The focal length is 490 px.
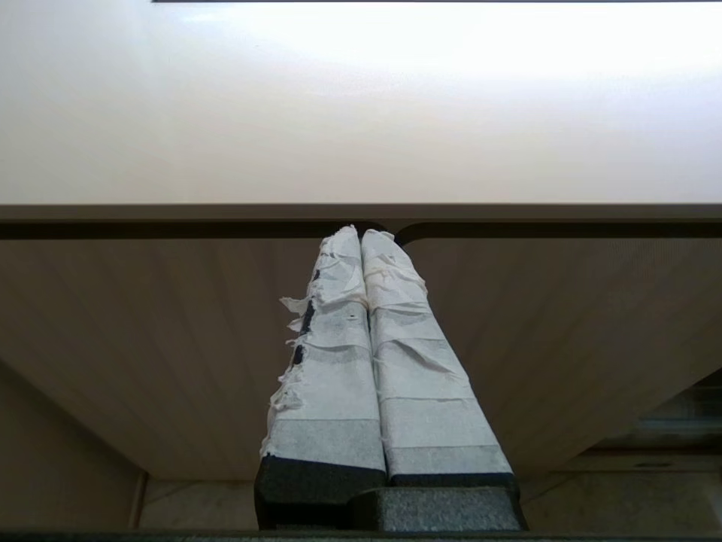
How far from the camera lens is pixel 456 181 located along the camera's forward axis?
345mm

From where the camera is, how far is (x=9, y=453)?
0.597m

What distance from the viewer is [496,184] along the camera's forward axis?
34.6cm

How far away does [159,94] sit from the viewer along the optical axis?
0.375m

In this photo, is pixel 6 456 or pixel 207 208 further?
pixel 6 456

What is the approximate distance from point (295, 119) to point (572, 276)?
0.257 meters

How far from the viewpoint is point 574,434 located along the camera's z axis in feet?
2.698

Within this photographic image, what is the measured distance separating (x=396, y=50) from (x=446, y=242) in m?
0.184

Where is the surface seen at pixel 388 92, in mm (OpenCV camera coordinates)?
(21, -143, 395)

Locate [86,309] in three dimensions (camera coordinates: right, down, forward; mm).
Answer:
(-248, 35, 419)

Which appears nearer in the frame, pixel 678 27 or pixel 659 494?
pixel 678 27

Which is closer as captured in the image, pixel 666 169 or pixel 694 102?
pixel 666 169

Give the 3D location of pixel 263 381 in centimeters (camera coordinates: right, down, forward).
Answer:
(-11.7, 13.1, 57.2)

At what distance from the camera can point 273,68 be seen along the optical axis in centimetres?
40.2

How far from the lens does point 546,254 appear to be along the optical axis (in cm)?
38.5

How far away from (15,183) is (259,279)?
0.613 ft

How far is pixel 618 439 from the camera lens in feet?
3.452

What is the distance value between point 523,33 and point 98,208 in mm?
394

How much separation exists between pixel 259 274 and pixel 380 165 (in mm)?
128

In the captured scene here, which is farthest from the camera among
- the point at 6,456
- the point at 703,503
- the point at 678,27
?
the point at 703,503

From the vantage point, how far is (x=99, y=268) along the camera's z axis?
14.45 inches

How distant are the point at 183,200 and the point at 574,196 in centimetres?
26.7

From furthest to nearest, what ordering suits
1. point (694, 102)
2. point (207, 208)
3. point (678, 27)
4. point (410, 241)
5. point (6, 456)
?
1. point (6, 456)
2. point (678, 27)
3. point (694, 102)
4. point (410, 241)
5. point (207, 208)
